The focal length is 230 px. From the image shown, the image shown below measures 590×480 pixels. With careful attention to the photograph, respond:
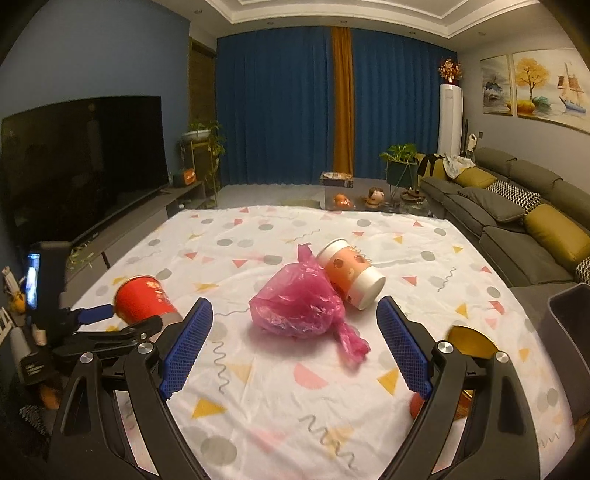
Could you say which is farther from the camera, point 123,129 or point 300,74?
point 300,74

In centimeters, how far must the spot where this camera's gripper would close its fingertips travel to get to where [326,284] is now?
11.7

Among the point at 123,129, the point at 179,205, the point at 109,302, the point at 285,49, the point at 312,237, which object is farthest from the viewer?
the point at 285,49

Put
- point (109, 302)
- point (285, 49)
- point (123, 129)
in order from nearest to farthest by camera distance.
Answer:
point (109, 302), point (123, 129), point (285, 49)

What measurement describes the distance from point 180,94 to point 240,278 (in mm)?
2546

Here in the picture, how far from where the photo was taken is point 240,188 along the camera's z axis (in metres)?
3.14

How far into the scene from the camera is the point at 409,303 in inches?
11.16

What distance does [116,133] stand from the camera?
1.08 metres

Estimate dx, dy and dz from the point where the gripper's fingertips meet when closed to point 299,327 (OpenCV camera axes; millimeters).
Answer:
(5, 52, 95)

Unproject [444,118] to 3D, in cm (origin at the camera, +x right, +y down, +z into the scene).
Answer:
(209.5, -171.4, 231.1)

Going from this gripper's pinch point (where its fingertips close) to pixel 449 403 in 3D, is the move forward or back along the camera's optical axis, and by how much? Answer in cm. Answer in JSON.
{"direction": "back", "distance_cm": 8.7}

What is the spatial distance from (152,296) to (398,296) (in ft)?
1.07

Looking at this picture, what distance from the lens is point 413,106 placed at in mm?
2495

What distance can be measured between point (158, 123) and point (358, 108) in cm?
247.8

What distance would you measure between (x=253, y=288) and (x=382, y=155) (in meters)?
1.27

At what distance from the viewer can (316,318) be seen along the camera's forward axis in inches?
8.94

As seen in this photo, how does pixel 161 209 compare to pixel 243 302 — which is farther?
pixel 161 209

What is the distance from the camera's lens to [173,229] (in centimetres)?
50.9

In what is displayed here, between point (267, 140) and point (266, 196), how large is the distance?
35.10 inches

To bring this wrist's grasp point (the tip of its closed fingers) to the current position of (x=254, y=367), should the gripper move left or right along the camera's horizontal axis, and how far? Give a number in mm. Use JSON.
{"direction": "left", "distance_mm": 42}

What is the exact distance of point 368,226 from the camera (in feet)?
1.62

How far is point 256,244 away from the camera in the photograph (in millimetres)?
438

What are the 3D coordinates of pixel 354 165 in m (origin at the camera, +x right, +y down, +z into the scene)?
(0.859, -1.072, 3.032)

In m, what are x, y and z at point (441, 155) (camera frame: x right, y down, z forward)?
(1.872, -1.087, 2.291)

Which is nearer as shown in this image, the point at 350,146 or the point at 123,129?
the point at 123,129

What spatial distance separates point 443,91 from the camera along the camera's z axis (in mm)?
2130

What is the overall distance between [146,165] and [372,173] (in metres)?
2.82
